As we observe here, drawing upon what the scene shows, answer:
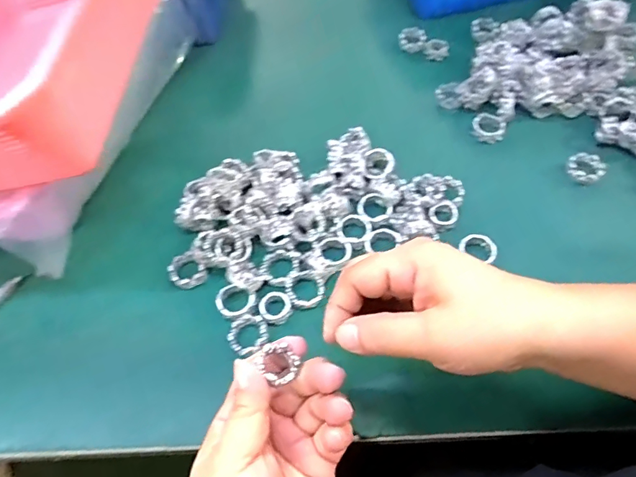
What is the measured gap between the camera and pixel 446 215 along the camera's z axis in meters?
0.37

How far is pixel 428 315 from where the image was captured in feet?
0.71

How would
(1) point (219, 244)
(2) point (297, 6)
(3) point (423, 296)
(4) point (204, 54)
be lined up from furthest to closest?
(2) point (297, 6), (4) point (204, 54), (1) point (219, 244), (3) point (423, 296)

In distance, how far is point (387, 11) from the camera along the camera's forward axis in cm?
56.2

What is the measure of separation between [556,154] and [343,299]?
0.904ft

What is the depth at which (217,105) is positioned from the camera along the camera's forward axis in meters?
0.50

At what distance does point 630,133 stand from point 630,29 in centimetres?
14.9

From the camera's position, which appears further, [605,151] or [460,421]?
[605,151]

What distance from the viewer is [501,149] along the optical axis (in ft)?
1.35

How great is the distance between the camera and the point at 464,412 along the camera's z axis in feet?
0.99

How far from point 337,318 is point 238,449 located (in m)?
0.08

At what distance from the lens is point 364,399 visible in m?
0.31

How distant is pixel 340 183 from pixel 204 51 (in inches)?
10.92

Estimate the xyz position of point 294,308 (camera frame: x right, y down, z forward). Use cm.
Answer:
(-1.7, 5.3, 34.7)

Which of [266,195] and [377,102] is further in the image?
[377,102]

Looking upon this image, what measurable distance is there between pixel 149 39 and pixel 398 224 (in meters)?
0.29

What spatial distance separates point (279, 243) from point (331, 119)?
187mm

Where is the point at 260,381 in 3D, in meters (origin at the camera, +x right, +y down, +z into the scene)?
(-0.030, 0.074, 0.240)

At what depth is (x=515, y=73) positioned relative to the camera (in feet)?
1.38

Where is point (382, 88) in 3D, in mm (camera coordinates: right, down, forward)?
(70, -162, 492)

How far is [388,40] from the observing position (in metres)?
0.54

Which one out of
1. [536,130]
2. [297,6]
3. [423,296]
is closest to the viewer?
[423,296]
